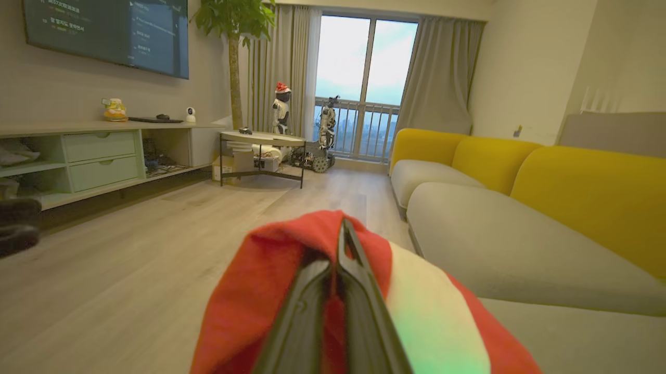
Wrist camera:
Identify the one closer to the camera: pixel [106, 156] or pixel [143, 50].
Pixel [106, 156]

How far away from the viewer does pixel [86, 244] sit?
3.9 ft

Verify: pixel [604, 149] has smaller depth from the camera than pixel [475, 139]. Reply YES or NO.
YES

